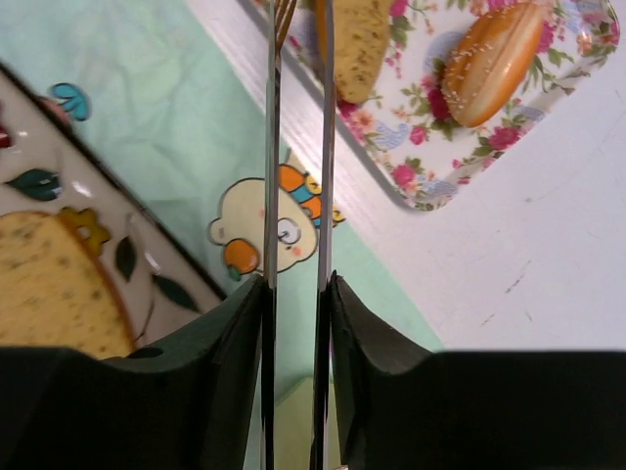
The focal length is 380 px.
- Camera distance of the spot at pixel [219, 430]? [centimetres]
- ~7.9 centimetres
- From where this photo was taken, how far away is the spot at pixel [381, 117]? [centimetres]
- ~26.8 centimetres
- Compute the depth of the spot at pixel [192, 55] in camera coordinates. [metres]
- ~0.241 metres
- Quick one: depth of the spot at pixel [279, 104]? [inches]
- ~10.0 inches
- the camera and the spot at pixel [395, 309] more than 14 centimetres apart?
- Yes
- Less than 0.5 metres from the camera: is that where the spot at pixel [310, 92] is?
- Yes
